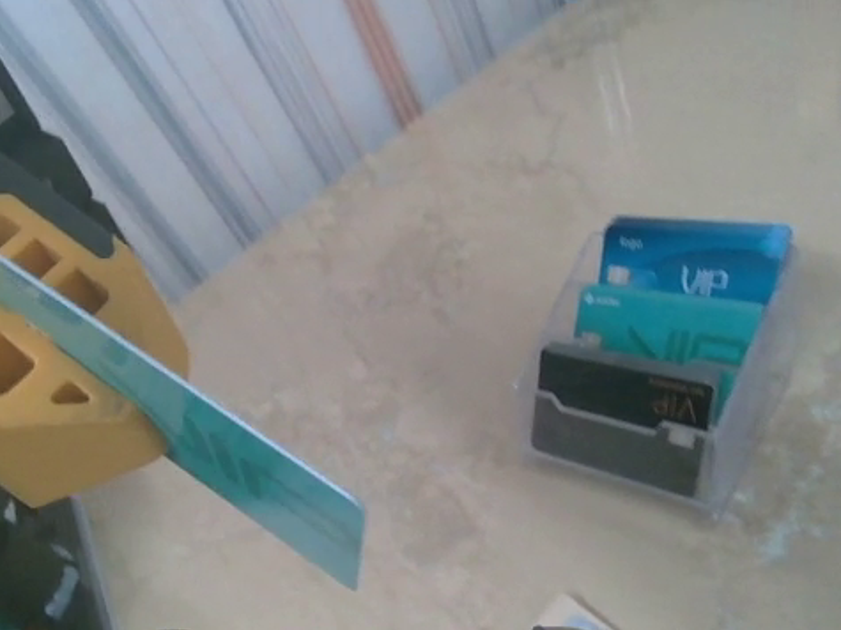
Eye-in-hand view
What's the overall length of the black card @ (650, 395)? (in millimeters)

~83 millimeters

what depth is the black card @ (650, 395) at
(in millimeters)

~326 millimeters

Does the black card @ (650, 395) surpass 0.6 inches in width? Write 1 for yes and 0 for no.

1

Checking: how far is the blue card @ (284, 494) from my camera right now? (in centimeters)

~11.6 centimeters

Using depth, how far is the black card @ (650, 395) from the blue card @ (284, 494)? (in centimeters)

~25.7 centimeters

